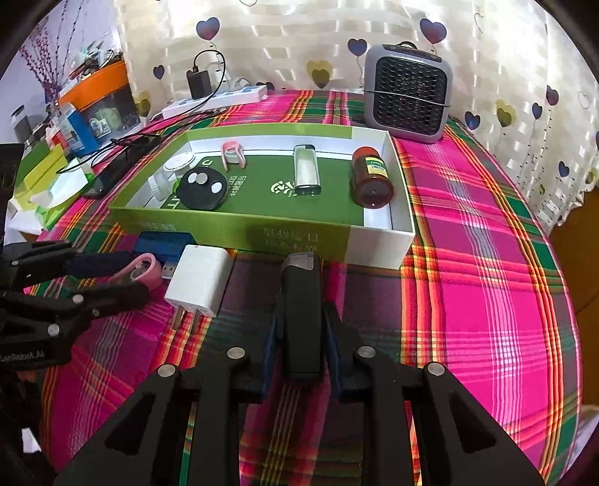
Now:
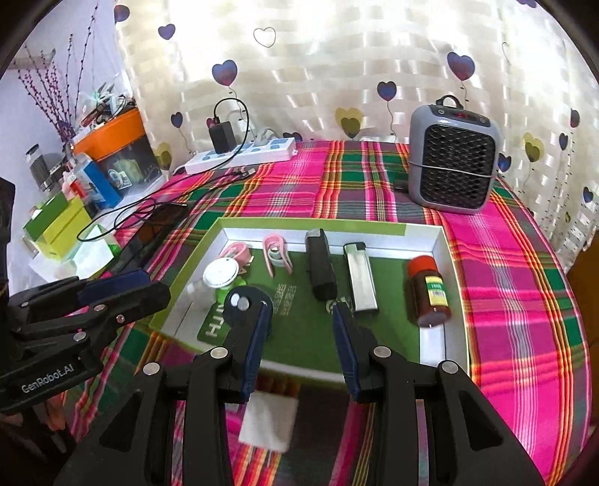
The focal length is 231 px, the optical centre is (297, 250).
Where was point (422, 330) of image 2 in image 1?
[366, 209]
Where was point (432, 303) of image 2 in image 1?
[371, 172]
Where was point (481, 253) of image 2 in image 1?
[434, 167]
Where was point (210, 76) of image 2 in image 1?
[194, 31]
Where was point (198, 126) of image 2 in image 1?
[178, 79]
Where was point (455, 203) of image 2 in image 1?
[408, 127]
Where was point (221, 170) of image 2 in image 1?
[195, 112]
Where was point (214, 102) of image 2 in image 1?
[195, 54]
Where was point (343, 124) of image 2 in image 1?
[313, 75]
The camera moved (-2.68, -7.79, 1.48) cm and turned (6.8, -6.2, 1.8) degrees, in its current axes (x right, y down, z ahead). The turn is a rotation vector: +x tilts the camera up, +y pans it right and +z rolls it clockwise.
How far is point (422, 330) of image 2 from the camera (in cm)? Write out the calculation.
Same point in image 1: (366, 209)
Lens distortion: too large to triangulate
Estimated depth ≈ 15.6 cm
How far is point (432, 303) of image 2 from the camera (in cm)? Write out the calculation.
Same point in image 1: (371, 172)
Lens distortion: too large to triangulate
Estimated depth ≈ 14.0 cm
